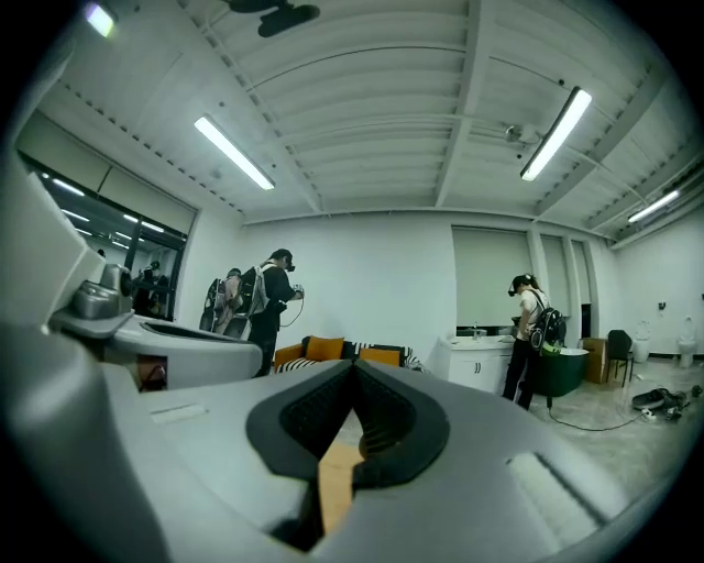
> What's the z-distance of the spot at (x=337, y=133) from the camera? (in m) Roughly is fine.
1.34 metres
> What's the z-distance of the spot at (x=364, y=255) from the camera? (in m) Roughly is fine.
2.39 metres
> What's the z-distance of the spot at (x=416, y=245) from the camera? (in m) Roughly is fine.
2.25 metres
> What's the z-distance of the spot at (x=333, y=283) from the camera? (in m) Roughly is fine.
2.42 metres
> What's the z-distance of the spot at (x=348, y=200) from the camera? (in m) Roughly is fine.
2.43 metres
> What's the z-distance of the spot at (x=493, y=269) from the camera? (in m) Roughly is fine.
2.03 metres
